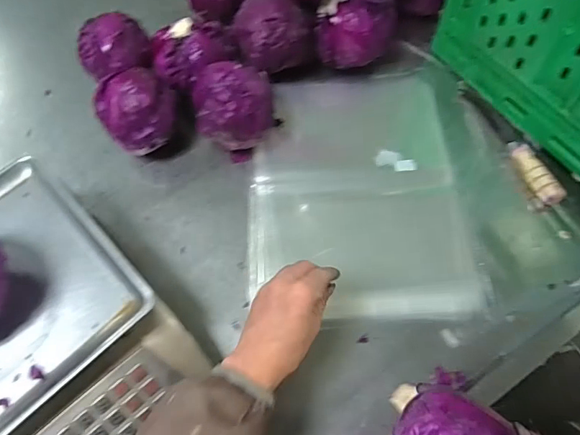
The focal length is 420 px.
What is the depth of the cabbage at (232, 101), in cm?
56.5
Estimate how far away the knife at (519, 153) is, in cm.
58.2
